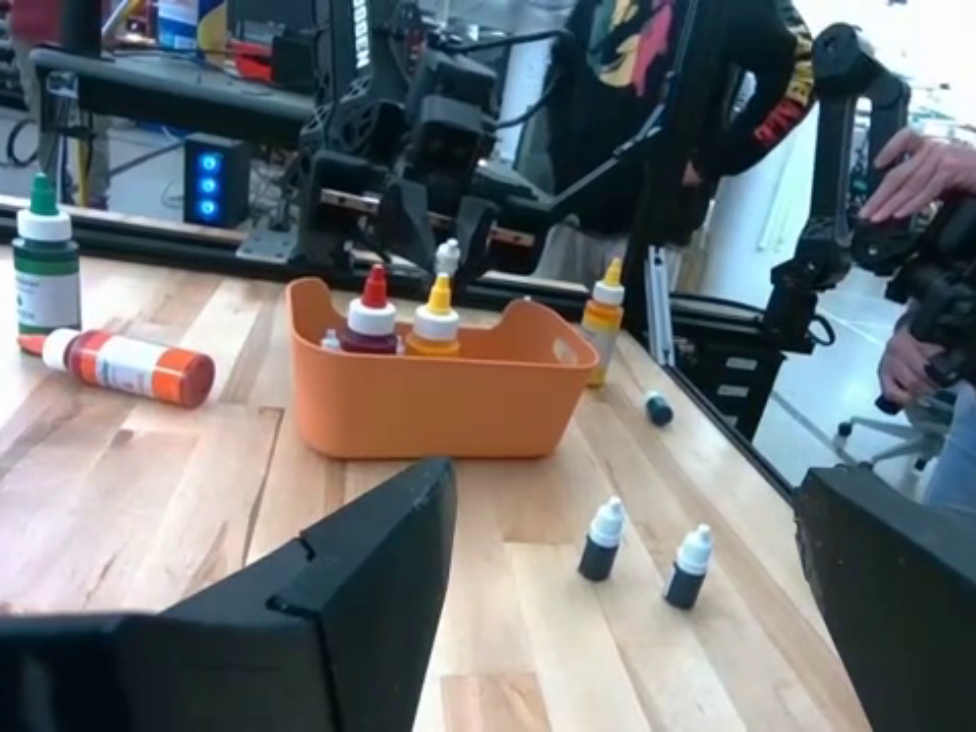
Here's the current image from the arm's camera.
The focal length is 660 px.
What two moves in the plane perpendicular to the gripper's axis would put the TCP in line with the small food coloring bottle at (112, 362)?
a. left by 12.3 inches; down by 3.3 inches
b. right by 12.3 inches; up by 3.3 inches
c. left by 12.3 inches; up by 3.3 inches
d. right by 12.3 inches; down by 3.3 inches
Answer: a. left by 12.3 inches; down by 3.3 inches
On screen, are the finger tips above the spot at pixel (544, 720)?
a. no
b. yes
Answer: b. yes
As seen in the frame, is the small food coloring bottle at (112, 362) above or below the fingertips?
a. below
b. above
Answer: b. above
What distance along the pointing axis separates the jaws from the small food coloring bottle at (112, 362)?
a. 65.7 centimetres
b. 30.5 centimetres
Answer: b. 30.5 centimetres
